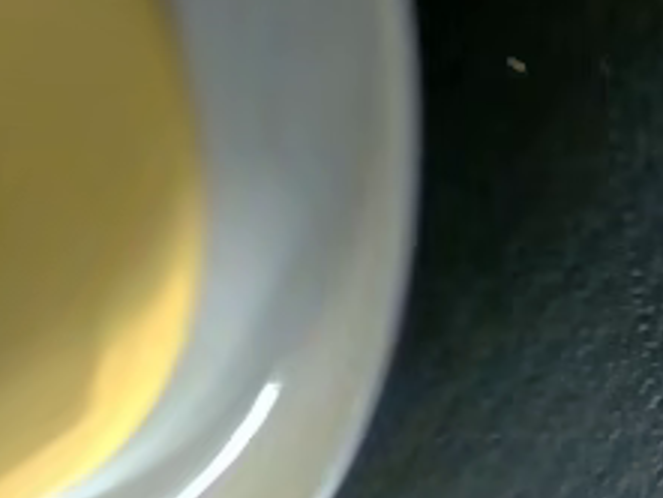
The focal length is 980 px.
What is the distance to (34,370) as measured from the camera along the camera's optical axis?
11.0 cm

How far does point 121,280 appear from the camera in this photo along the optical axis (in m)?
0.120

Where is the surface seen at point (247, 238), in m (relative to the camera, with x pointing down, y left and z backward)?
(-0.001, 0.011, -0.130)

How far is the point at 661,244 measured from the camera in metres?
0.114

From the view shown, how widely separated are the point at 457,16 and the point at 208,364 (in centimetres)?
5.8

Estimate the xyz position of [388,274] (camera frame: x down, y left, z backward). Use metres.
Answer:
(0.003, -0.007, -0.125)

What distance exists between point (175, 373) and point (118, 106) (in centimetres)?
4.0

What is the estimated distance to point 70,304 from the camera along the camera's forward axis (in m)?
0.112

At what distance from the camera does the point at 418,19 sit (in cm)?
11.5

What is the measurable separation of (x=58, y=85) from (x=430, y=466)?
0.228 ft

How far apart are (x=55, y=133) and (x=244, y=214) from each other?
29mm

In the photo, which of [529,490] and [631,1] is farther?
[529,490]

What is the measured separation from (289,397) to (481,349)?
0.028 m

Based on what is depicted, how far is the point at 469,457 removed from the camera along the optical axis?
0.131 metres

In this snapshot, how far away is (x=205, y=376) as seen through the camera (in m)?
0.138

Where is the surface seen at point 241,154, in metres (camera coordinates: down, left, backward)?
(-0.012, 0.012, -0.127)

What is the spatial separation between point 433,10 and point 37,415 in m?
0.066

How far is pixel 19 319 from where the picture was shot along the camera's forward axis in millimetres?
106

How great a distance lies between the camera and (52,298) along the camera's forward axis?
0.361ft
